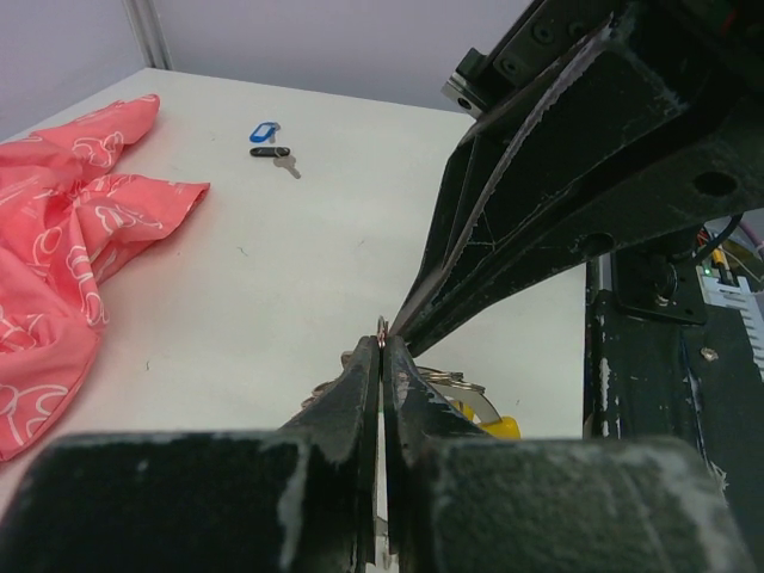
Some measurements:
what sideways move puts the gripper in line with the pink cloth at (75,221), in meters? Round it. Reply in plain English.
To be in line with the pink cloth, the fingertips should slide 0.23 m to the left.
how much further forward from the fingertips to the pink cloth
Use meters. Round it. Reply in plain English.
The remaining forward travel before the fingers are even with the pink cloth is 0.18 m.
